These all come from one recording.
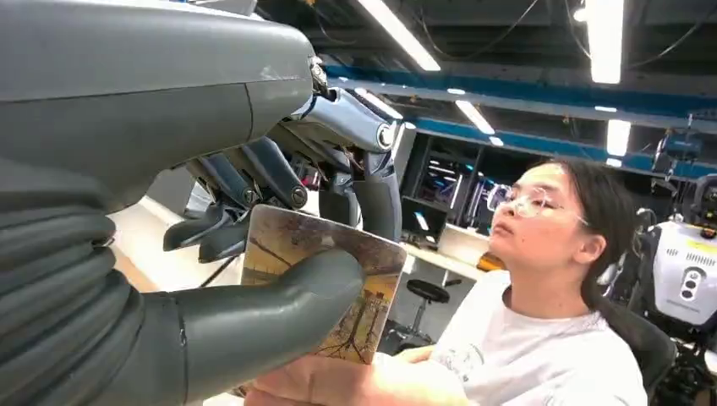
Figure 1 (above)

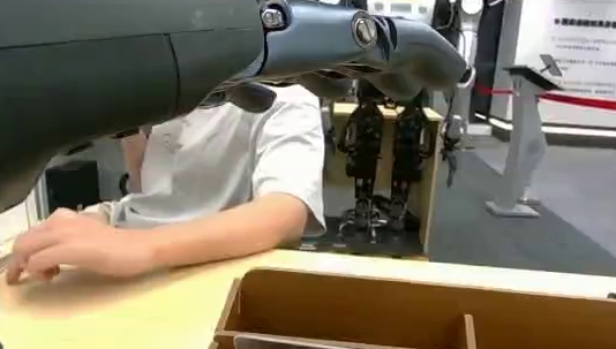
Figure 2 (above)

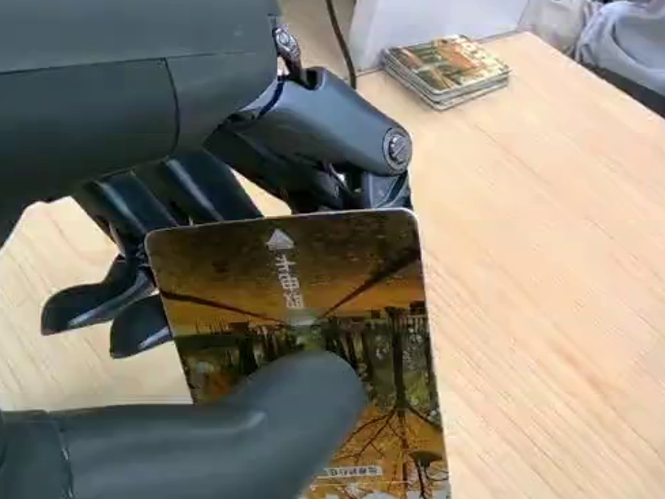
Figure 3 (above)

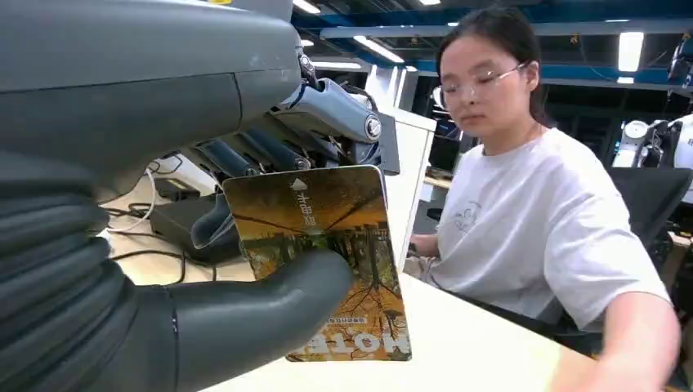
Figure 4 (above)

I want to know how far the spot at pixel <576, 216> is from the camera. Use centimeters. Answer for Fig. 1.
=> It's about 59.6 centimeters away.
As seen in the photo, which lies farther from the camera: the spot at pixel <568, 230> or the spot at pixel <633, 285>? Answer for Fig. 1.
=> Farther: the spot at pixel <633, 285>
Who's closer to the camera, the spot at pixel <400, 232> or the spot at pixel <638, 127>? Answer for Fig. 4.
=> Closer: the spot at pixel <400, 232>
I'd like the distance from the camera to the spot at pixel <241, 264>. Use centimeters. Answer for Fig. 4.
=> Close to 49.0 centimeters.
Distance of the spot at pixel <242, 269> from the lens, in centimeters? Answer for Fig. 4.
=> That's 47.5 centimeters.
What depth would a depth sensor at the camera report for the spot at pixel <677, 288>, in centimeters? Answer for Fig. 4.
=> Depth: 149.3 centimeters.
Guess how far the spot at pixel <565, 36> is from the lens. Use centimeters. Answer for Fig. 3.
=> Maybe 75.3 centimeters.
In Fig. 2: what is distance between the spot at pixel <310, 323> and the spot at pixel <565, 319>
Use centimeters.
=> Around 9.7 centimeters.
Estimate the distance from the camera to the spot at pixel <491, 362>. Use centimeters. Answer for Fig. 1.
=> About 62.8 centimeters from the camera.
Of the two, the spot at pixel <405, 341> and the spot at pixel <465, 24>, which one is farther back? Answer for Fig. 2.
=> The spot at pixel <465, 24> is the more distant one.
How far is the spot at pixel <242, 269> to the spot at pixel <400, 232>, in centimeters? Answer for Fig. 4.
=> Close to 24.1 centimeters.
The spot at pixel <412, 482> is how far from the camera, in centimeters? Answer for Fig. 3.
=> Depth: 13.8 centimeters.
